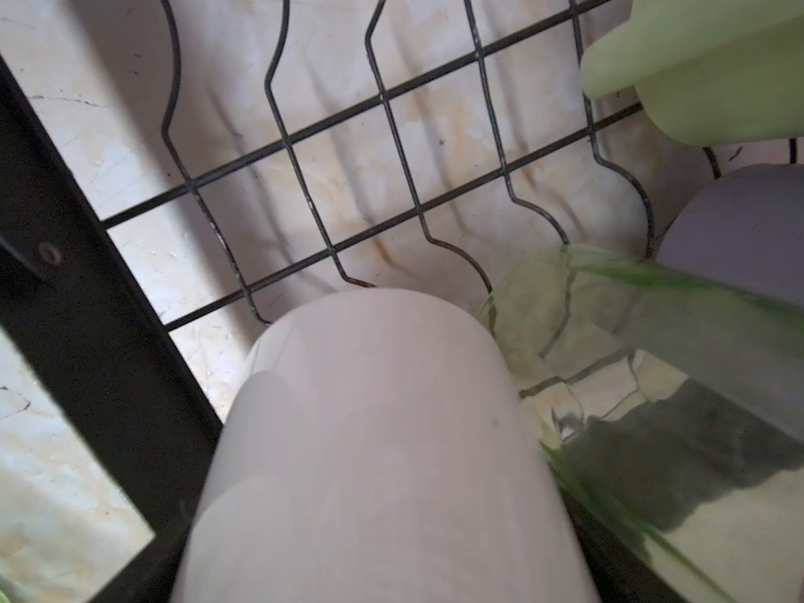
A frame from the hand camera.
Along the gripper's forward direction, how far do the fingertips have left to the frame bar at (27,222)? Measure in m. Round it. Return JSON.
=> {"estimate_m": 0.03}
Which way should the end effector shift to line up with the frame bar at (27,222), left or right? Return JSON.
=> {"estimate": "left"}
